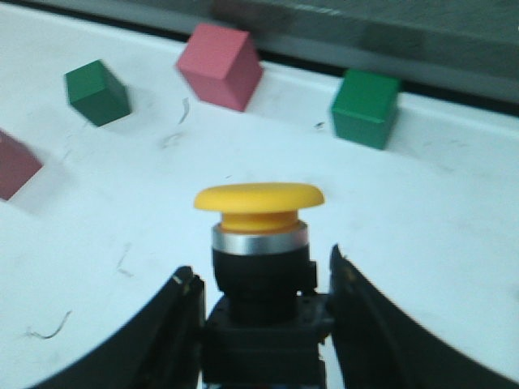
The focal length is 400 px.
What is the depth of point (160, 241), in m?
0.389
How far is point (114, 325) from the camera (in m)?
0.365
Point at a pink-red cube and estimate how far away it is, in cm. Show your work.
Pixel: (219, 62)
Edges: (182, 54), (260, 76)
Span in the image = √((260 - 182)² + (76 - 54)²) = 81 px
Physical span ≈ 8.5 cm
Depth = focal length × physical span / span in the image = 400 × 8.5 / 81 = 42.0 cm
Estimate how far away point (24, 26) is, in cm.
58.7
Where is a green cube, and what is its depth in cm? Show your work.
Pixel: (98, 95)
Edges: (71, 104), (121, 83)
Span in the image = √((121 - 71)² + (104 - 83)²) = 54 px
Physical span ≈ 6.2 cm
Depth = focal length × physical span / span in the image = 400 × 6.2 / 54 = 45.9 cm
